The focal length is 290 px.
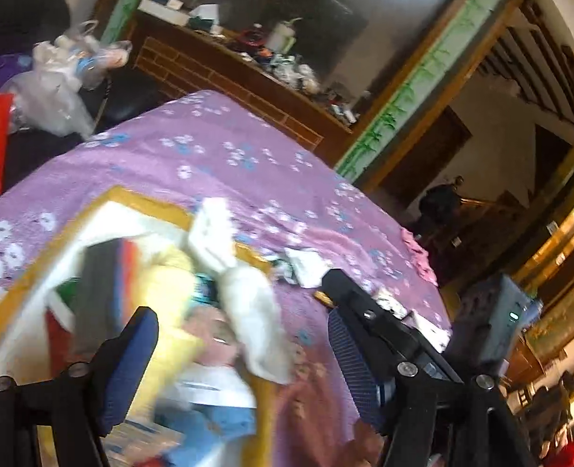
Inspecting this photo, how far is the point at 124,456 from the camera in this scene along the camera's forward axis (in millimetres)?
99

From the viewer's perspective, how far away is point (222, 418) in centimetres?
16.6

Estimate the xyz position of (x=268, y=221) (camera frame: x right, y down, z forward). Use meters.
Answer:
(-0.027, -0.017, 0.420)

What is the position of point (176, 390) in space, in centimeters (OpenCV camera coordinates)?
(-7.0, 10.6, 16.5)

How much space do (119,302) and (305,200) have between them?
48.4 cm

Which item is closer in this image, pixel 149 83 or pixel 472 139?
pixel 149 83

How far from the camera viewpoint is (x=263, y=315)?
220 mm

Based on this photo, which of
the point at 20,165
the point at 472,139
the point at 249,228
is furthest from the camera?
the point at 472,139

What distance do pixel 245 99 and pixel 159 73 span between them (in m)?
0.437

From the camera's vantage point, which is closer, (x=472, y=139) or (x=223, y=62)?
(x=223, y=62)

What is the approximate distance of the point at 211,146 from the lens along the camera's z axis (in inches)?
19.88

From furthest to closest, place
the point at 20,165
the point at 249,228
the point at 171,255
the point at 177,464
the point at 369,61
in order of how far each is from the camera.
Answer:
the point at 369,61
the point at 20,165
the point at 249,228
the point at 171,255
the point at 177,464

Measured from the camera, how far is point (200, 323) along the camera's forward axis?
19.9 centimetres

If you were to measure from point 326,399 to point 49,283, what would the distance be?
0.292 metres

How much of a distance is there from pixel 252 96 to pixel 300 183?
761 millimetres

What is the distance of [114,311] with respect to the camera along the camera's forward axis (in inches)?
5.43

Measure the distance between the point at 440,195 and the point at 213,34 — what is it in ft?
9.665

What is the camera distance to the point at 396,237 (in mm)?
871

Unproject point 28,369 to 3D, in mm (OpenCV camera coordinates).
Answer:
(-161, 90, 116)

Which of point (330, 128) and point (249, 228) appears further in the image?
point (330, 128)

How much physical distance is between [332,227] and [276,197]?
144 millimetres

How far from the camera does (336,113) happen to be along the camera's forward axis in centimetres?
131.1

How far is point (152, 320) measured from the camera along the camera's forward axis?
102mm
